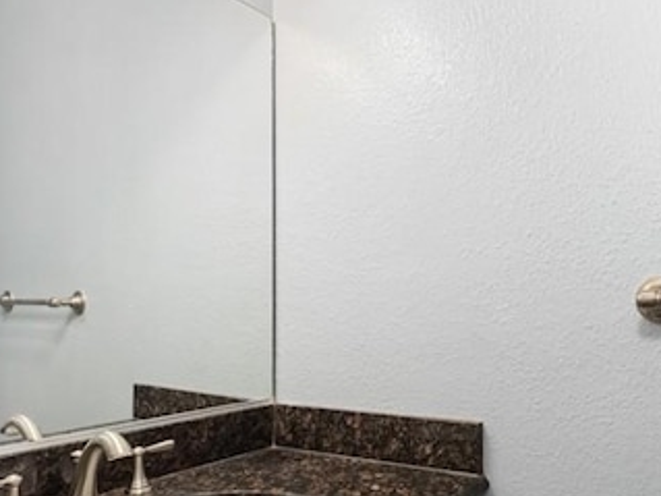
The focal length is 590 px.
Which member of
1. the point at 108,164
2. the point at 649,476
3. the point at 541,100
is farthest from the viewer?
the point at 108,164

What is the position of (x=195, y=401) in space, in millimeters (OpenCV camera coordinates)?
(-264, 315, 1239)

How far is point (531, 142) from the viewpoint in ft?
3.26

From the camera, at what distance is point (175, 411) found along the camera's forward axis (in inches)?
47.4

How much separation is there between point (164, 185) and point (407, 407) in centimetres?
65

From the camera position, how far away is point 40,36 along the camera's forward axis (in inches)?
44.8

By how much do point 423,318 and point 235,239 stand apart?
465mm

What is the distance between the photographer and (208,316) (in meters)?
1.30

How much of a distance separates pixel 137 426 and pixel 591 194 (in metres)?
0.90

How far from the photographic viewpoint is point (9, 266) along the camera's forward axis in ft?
3.50

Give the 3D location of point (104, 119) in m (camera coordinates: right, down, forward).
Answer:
(-0.39, -0.22, 1.20)

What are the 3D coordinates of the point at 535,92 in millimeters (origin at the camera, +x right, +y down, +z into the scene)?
(355, -265, 999)

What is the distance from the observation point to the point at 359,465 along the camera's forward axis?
1113 mm

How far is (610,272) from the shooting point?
89 cm

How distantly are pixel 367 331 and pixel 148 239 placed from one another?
18.2 inches

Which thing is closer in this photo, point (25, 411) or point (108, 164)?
point (25, 411)

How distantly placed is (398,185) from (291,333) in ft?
1.32

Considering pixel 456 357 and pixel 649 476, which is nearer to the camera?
pixel 649 476

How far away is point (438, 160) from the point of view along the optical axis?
43.2 inches

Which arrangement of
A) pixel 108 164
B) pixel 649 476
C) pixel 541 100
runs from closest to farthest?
pixel 649 476
pixel 541 100
pixel 108 164

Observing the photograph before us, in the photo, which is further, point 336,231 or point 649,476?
point 336,231

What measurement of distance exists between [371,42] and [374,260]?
425mm

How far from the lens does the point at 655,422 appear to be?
823mm
